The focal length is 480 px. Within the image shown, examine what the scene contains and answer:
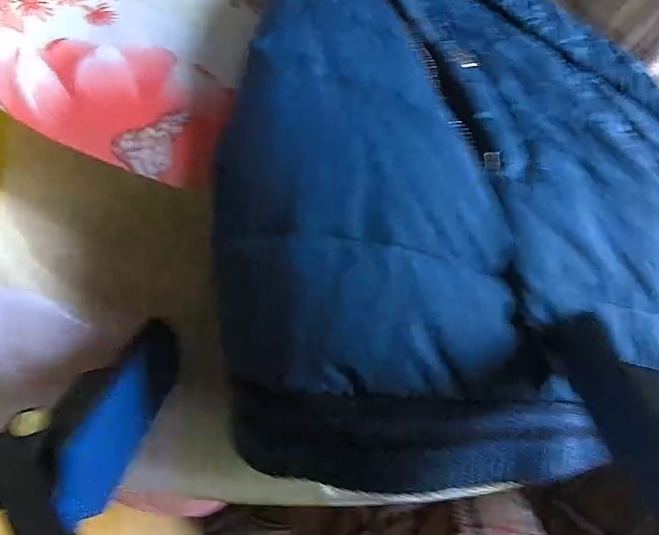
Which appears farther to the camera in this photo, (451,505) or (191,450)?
(451,505)

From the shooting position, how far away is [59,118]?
0.08m

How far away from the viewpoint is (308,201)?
8.9 centimetres

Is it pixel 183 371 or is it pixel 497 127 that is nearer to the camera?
pixel 183 371

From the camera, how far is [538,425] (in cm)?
9.3

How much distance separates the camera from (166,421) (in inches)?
3.95

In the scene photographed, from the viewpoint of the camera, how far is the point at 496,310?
0.319 ft

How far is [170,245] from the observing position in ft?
0.33

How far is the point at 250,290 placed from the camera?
3.36 inches

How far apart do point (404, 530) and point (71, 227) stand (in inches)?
8.18

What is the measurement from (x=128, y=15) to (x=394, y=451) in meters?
0.12

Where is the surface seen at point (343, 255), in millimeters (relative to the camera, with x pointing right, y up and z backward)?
(2, 2, -86)

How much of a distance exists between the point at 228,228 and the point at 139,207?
24 mm

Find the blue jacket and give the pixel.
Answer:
(409, 212)

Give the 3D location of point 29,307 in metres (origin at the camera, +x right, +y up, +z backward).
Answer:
(-0.061, -0.010, -0.085)

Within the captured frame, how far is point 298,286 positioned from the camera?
0.08 meters
